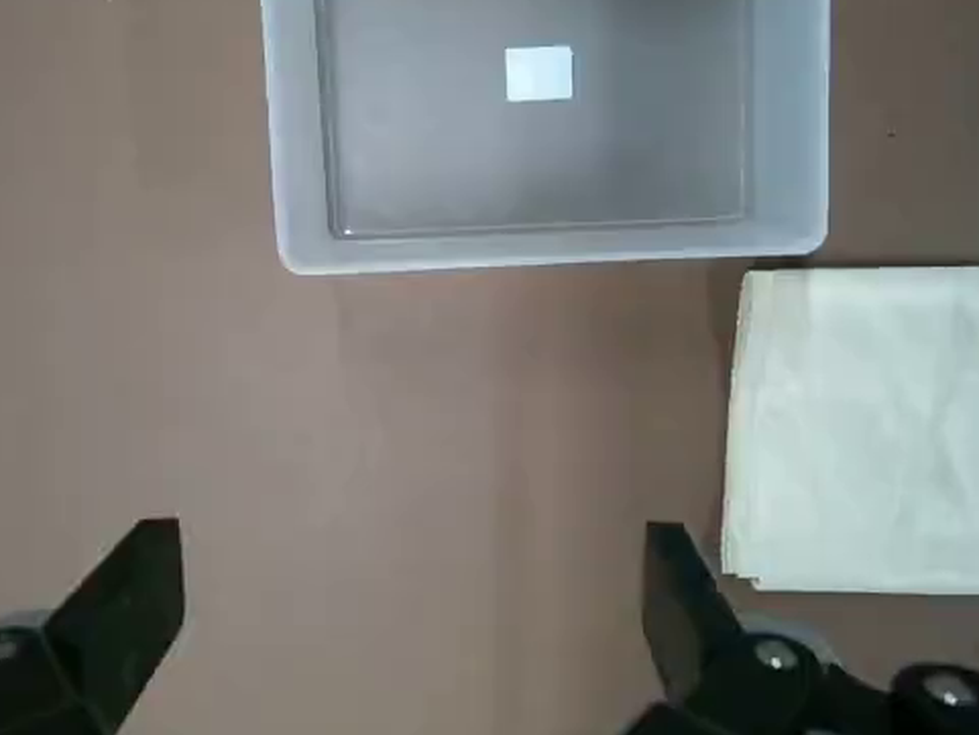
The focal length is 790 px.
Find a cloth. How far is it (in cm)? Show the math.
Location: (918, 418)
Edges: (914, 592), (920, 270)
Span in the image = sqrt((920 - 914)**2 + (592 - 270)**2) = 322 px
Actual span ~ 23.9 cm
Distance from the camera = focal length * actual span / span in the image = 790 * 23.9 / 322 = 58.6 cm
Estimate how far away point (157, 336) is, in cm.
58.2
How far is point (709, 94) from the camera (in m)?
0.553
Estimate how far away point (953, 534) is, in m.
0.575
